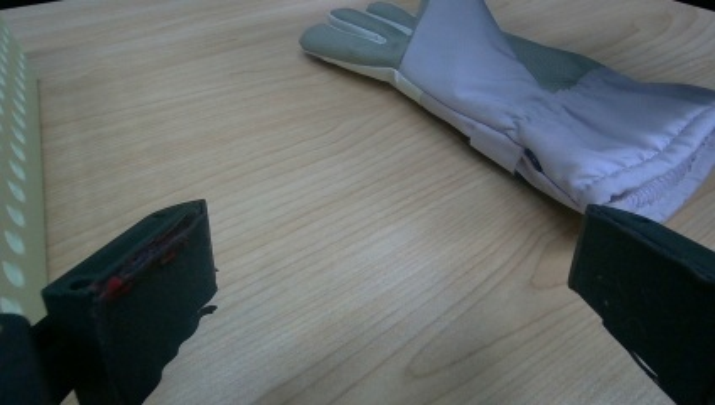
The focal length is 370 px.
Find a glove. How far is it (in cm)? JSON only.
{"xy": [602, 135], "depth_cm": 15.8}
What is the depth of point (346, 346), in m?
0.123
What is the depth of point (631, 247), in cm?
7.1
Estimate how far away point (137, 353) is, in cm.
6.1
